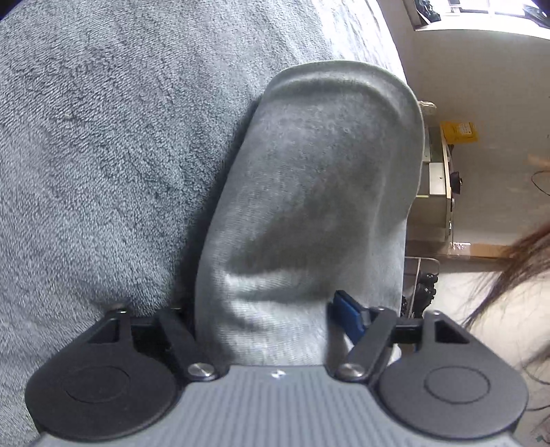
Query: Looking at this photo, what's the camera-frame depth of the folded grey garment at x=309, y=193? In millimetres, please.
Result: ~105mm
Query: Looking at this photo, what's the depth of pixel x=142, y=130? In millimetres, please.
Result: ~82mm
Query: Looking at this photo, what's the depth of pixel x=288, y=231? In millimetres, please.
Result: ~106mm
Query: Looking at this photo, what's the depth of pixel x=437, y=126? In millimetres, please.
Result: ~1358mm
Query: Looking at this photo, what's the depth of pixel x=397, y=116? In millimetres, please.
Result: ~111mm
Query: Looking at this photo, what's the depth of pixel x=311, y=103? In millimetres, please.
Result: ~109mm
